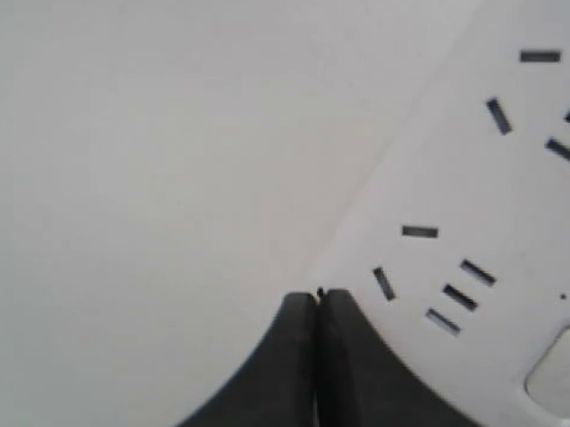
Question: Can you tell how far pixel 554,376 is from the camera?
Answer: 99mm

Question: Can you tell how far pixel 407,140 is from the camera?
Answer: 105mm

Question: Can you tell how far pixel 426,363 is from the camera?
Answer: 105mm

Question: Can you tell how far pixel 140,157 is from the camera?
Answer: 151mm

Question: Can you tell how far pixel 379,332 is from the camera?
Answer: 107mm

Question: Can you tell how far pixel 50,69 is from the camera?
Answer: 155mm

